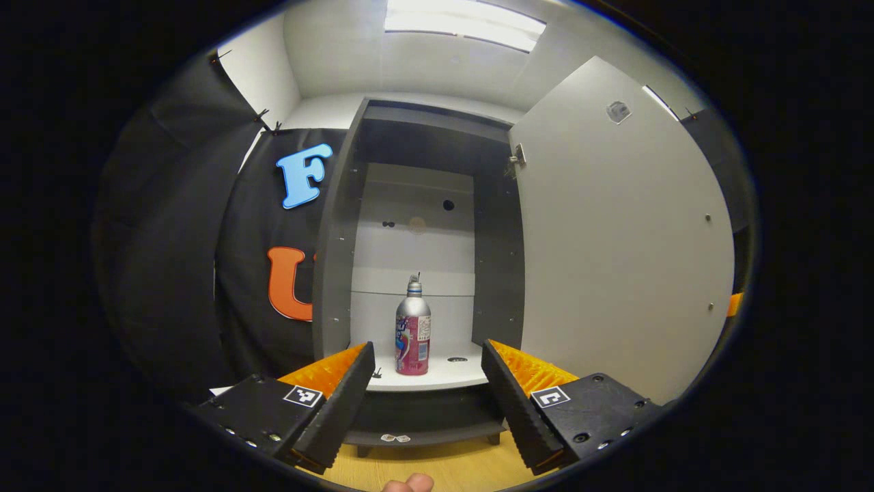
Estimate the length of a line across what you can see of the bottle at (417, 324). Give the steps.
Physical size ~ 5.6 cm
Edges: (395, 323), (430, 325)
Size in pixels = sqrt((430 - 395)**2 + (325 - 323)**2) = 35 px
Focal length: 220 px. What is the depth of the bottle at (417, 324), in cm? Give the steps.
Depth = focal length * physical size / size in pixels = 220 * 5.6 / 35 = 35.2 cm
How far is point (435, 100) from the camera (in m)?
1.365
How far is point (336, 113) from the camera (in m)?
1.278
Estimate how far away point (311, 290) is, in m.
0.630
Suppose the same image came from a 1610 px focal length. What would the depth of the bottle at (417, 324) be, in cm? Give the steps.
Depth = focal length * physical size / size in pixels = 1610 * 5.6 / 35 = 257.6 cm
